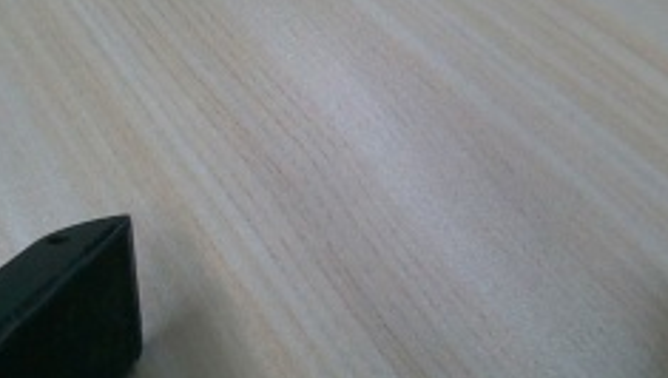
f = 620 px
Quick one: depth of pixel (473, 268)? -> 10.3cm
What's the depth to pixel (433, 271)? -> 10.3cm
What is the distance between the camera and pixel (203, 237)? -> 10.8cm
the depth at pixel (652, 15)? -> 12.7cm
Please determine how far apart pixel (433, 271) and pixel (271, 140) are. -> 3.9cm
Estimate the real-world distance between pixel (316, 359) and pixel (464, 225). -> 3.4cm
